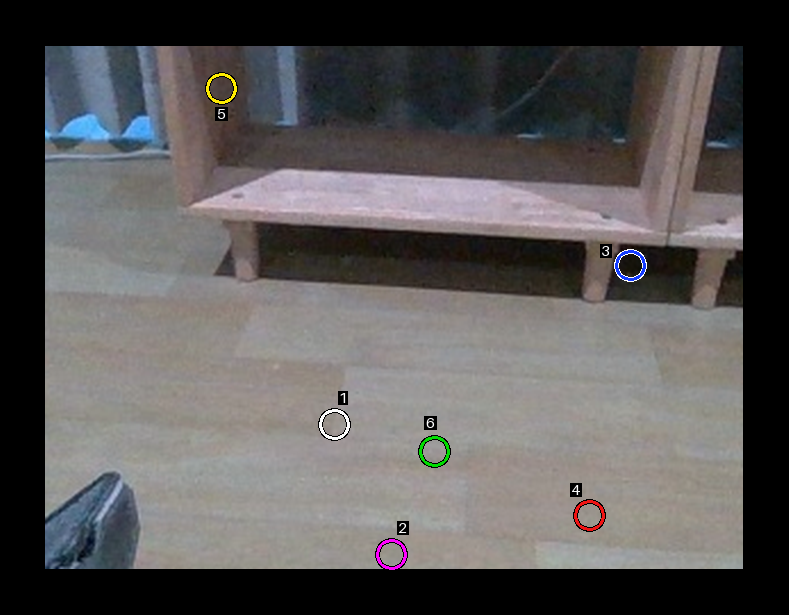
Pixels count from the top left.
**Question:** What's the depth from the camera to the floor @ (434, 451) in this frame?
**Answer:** The camera sees the floor @ (434, 451) at a depth of 91.0 cm.

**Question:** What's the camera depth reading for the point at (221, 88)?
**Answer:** The point at (221, 88) lies at roughly 121.8 cm from the camera.

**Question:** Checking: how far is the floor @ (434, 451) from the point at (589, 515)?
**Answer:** Taking depth into account, the floor @ (434, 451) and the point at (589, 515) are 16.6 cm apart.

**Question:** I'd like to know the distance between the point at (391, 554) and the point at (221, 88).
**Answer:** The Euclidean distance from the point at (391, 554) to the point at (221, 88) measures 70.0 cm.

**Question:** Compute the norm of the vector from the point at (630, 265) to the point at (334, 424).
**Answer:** distance from the point at (630, 265) to the point at (334, 424) is roughly 51.5 cm

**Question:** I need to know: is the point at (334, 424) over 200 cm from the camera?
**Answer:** No

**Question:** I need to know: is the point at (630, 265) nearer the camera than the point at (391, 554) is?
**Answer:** No

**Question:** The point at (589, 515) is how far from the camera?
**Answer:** The estimated depth of the point at (589, 515) from the camera is 83.6 cm.

